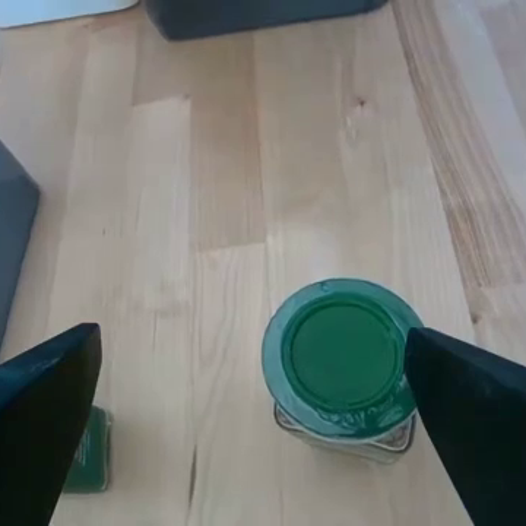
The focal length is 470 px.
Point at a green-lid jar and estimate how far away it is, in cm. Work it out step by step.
Position in the image: (341, 358)
Endpoints: (334, 446), (345, 278)
Apparent span = √((345 − 334)² + (446 − 278)²) = 168 px
Actual span ≈ 4.6 cm
Distance from the camera = focal length × actual span ÷ apparent span = 470 × 4.6 ÷ 168 = 12.9 cm
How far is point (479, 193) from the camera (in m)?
0.243
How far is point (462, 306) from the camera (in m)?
0.223
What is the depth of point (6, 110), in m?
0.399
